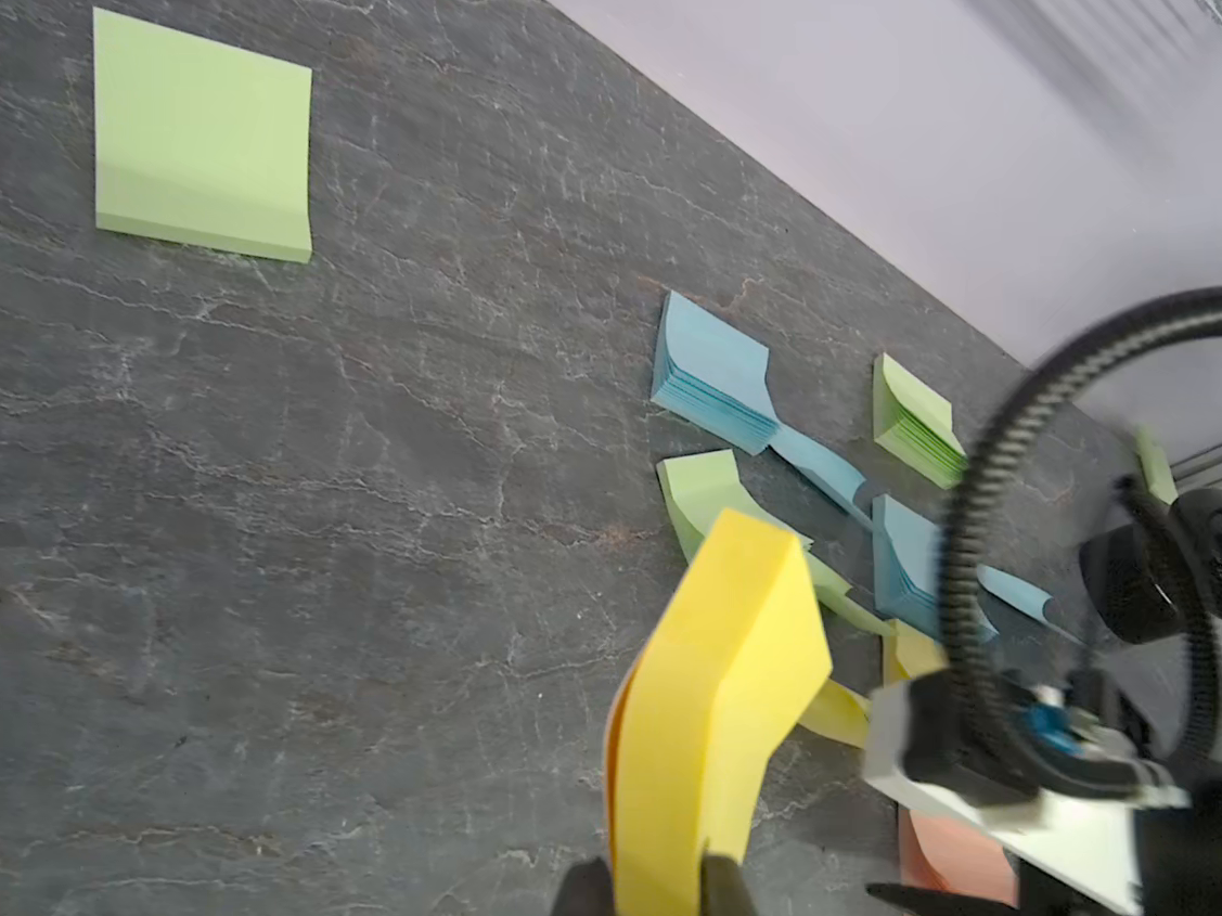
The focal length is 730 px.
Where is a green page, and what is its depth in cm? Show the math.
Pixel: (198, 106)
Endpoints: (202, 38), (202, 245)
Span in pixels = 245 - 38 = 207 px
Actual span: about 7.9 cm
Depth = focal length * actual span / span in pixels = 730 * 7.9 / 207 = 27.9 cm
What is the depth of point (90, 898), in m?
0.205
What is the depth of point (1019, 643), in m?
0.518
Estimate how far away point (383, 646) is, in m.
0.275
